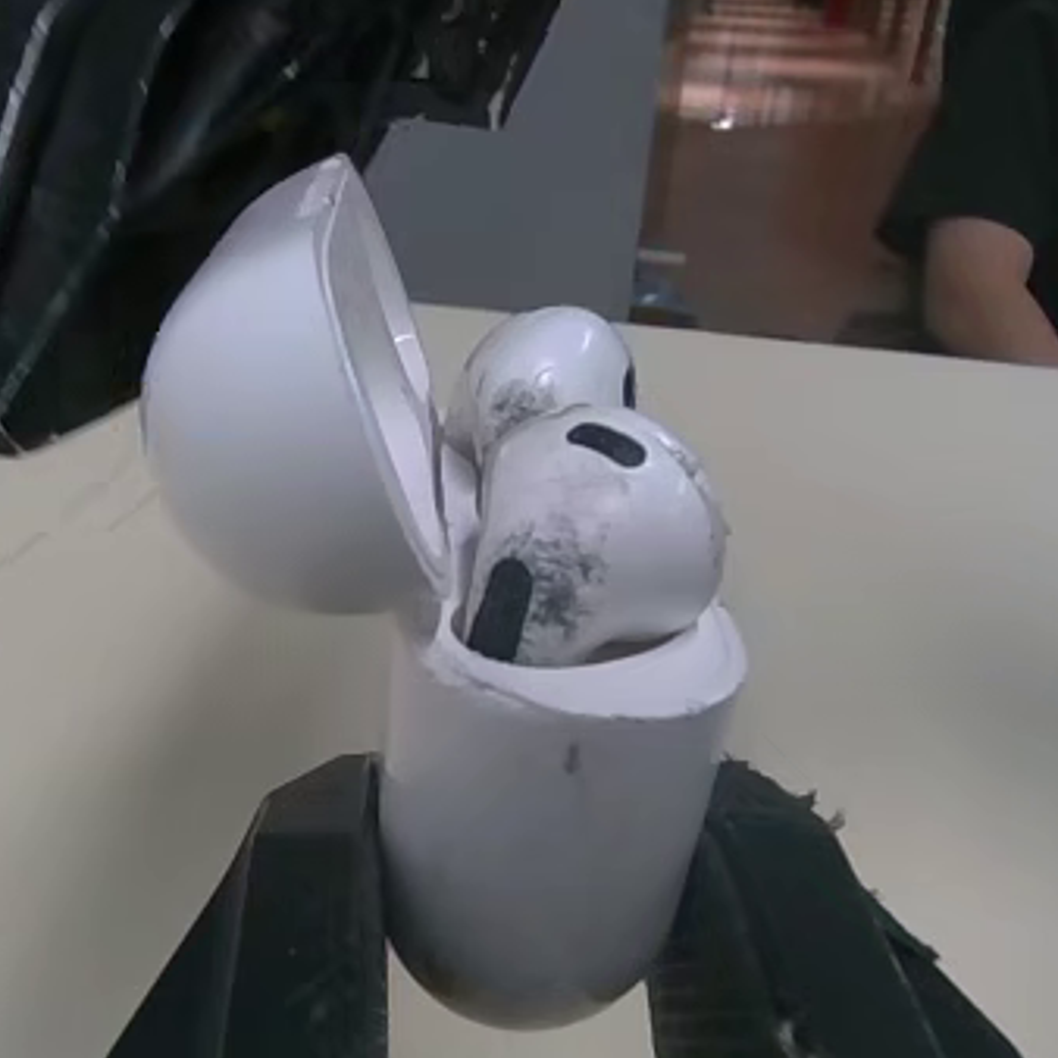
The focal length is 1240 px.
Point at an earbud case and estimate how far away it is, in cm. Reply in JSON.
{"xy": [546, 790], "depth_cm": 6.8}
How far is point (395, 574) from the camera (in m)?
0.068
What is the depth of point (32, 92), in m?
0.083
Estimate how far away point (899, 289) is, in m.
0.928
